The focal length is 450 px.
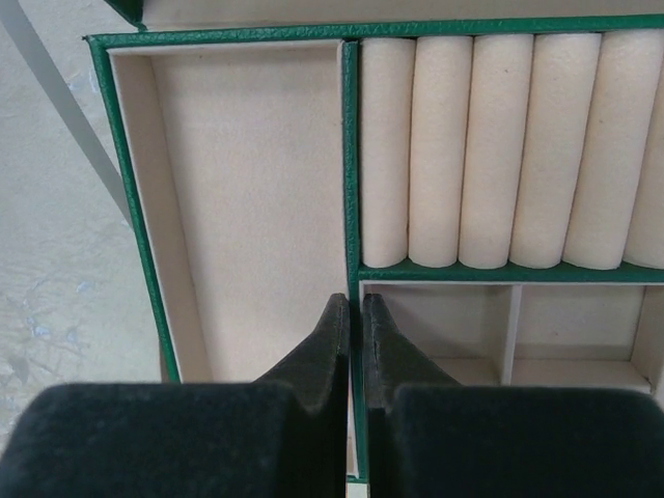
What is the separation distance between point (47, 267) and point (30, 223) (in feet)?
0.09

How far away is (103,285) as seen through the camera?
0.28m

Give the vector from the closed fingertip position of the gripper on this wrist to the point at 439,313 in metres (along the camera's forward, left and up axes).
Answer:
(0.008, -0.030, -0.005)

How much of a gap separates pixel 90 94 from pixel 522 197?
0.24 metres

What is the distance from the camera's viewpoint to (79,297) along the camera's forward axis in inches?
11.29

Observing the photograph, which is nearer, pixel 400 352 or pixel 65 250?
pixel 400 352

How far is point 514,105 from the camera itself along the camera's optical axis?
4.55 inches

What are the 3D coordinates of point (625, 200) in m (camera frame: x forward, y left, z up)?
(0.119, -0.081, 0.013)

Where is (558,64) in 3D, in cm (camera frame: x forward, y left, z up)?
(11.1, -5.7, 4.7)

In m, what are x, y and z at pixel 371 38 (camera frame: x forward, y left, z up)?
(0.117, -0.011, 0.055)

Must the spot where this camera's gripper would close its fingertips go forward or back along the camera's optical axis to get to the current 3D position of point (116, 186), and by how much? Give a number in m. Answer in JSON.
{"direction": "forward", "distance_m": 0.117}

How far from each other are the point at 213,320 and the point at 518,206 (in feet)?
0.37

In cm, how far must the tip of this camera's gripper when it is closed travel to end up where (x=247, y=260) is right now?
4.1

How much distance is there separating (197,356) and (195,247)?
0.135 ft

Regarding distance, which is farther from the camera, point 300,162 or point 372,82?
point 300,162

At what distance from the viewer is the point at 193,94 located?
0.14m

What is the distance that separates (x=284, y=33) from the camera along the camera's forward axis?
119mm

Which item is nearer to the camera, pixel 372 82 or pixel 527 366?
pixel 372 82

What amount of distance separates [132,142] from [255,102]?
38mm

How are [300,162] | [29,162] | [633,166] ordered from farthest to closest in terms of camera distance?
[29,162], [300,162], [633,166]

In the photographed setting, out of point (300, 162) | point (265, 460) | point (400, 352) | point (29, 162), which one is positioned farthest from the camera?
point (29, 162)

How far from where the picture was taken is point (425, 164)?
12.5 cm

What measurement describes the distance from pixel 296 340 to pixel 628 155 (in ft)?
0.40

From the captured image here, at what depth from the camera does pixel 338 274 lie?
6.18 inches

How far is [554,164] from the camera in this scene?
0.389ft

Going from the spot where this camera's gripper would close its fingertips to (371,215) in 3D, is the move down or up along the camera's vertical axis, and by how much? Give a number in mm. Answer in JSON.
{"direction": "up", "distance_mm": 28}

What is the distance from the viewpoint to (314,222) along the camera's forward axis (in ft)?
0.50
